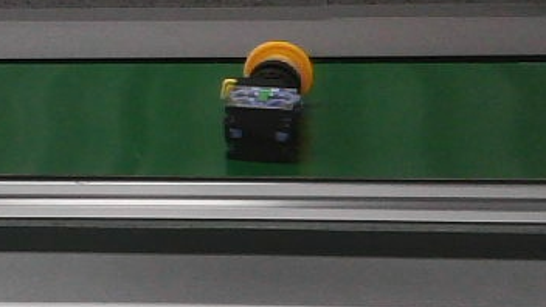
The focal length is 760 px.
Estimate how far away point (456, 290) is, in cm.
38.4
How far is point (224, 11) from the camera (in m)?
0.68
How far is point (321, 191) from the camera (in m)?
0.36
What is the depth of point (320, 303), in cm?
37.8
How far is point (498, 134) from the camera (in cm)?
38.9
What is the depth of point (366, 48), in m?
0.69
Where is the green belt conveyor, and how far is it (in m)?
(137, 141), 0.391 m
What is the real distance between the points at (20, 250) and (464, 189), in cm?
23.6
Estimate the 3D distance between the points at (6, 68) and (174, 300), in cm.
19.6
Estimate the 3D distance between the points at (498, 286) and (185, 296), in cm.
15.9
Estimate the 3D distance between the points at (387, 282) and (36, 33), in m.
0.42
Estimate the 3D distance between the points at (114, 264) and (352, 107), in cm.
15.7
